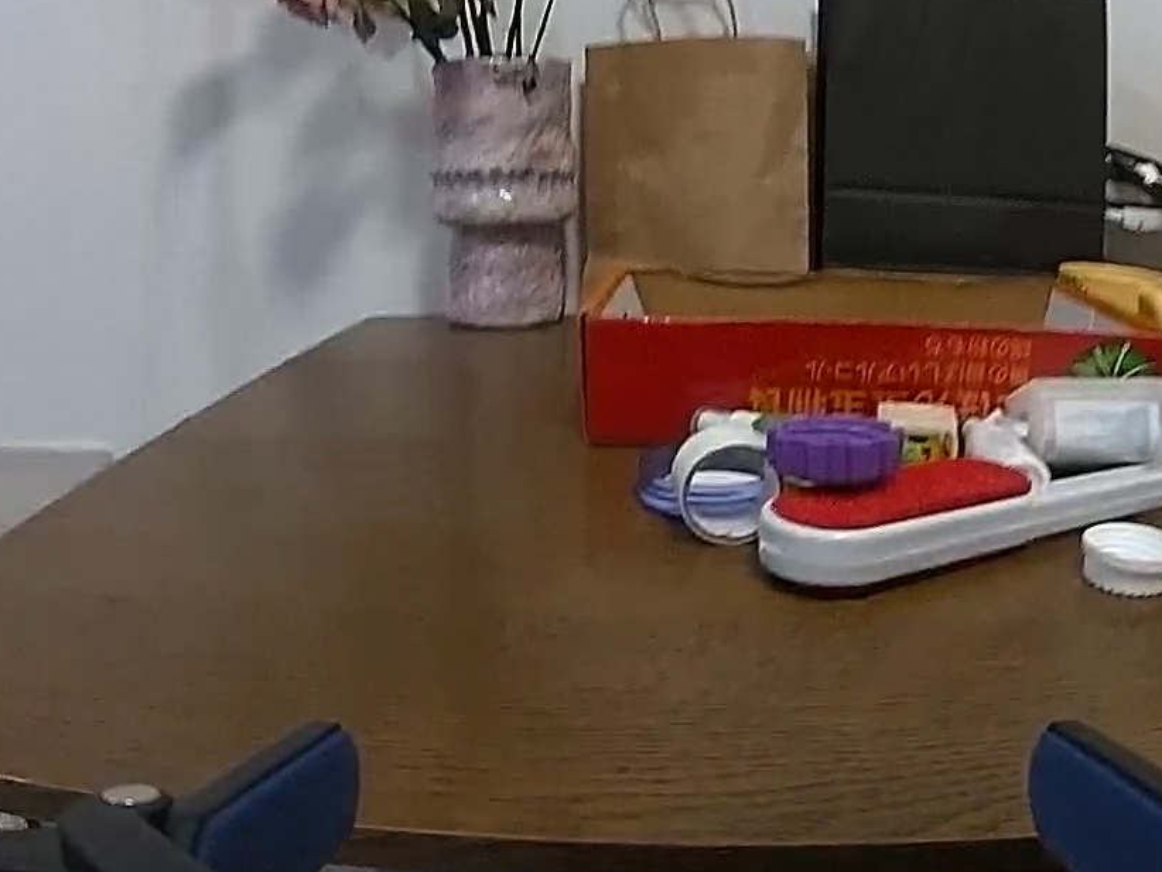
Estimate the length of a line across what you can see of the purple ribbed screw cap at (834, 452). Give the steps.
True size ≈ 5.2 cm
Opposite edges: (768, 452), (901, 452)
Size in the image = 901 − 768 = 133 px
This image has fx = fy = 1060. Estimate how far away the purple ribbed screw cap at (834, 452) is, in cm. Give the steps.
Distance = focal length × true size / size in the image = 1060 × 5.2 / 133 = 41.4 cm
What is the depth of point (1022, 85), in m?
0.847
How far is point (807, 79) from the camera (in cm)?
90.9
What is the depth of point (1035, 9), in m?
0.829
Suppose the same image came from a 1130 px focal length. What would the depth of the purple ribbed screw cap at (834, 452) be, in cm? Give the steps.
Distance = focal length × true size / size in the image = 1130 × 5.2 / 133 = 44.2 cm
